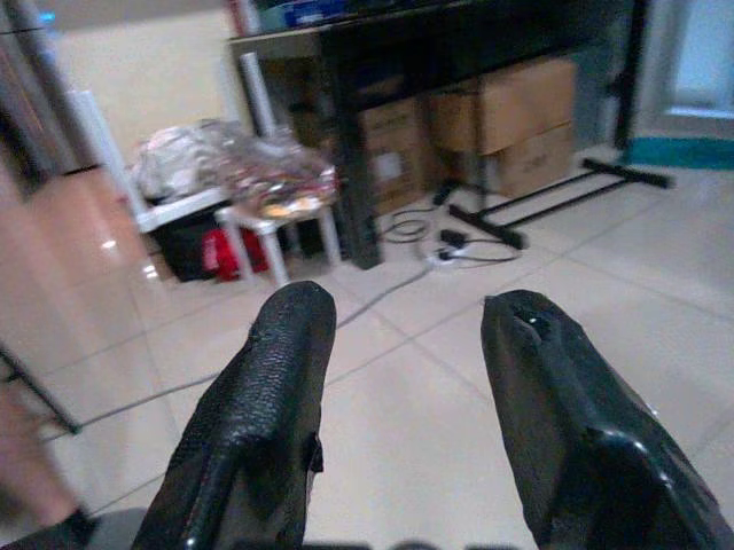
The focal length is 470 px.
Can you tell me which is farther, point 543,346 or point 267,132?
point 267,132

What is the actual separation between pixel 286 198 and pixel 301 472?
1.21m

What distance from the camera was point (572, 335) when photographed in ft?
0.24

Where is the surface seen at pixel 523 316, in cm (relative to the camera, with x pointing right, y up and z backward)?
(2.6, -0.7, -8.2)

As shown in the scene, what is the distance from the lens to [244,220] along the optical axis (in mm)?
1272

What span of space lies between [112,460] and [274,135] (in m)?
0.82

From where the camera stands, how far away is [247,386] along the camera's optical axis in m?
0.06

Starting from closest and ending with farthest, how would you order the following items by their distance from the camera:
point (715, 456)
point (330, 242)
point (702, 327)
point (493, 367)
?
point (493, 367) → point (715, 456) → point (702, 327) → point (330, 242)

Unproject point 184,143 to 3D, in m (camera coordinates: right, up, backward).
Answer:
(-0.574, 0.397, -1.422)

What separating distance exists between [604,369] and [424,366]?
0.99 m

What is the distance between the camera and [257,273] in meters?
1.49

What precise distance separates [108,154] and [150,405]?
27.70 inches

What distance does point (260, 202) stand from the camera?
1214 mm

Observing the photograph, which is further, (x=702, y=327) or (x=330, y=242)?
(x=330, y=242)

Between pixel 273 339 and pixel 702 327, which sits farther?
pixel 702 327

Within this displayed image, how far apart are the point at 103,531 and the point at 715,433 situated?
108.7 cm

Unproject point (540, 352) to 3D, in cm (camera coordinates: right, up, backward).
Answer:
(2.6, -1.2, -7.3)

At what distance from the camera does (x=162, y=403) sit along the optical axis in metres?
1.06

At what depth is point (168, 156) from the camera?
4.634 ft

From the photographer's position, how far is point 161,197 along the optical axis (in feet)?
4.72

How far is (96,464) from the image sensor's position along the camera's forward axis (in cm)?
94.8

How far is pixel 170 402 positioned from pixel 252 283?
1.536ft

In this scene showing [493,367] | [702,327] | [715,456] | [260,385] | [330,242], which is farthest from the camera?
[330,242]
